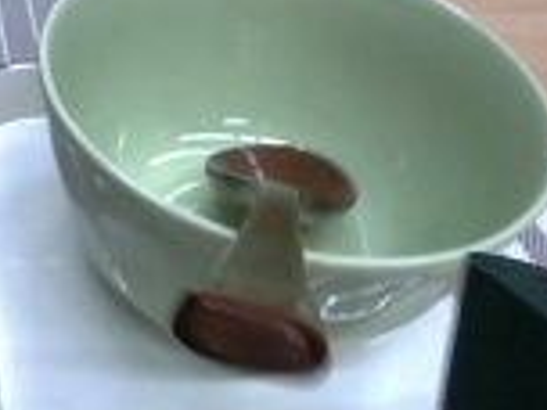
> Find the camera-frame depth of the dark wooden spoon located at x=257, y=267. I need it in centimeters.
14.8
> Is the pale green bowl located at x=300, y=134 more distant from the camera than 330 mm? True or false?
false
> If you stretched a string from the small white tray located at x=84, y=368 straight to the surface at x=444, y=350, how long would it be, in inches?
4.0
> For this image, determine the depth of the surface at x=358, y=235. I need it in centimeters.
23.1
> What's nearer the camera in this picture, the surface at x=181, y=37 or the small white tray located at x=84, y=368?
small white tray located at x=84, y=368
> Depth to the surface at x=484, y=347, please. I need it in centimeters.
10.0
